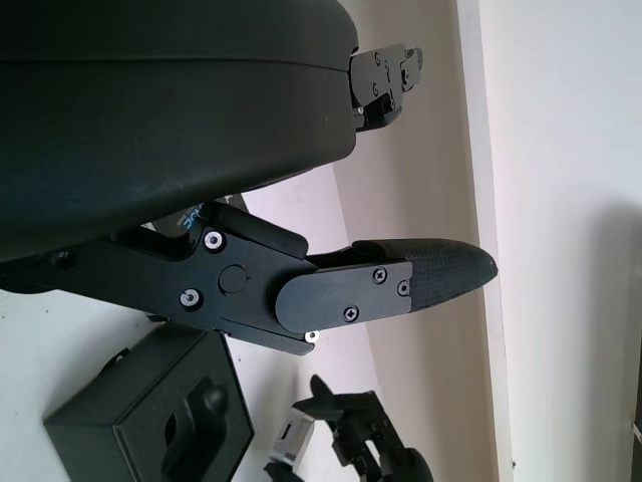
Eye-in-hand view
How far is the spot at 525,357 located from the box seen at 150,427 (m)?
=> About 0.561 meters
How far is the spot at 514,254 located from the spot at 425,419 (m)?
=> About 0.308 meters
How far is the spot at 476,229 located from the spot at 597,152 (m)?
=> About 0.172 meters
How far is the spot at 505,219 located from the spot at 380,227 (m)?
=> About 0.161 meters
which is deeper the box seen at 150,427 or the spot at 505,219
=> The spot at 505,219
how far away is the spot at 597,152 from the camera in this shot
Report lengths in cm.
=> About 46.1 centimeters
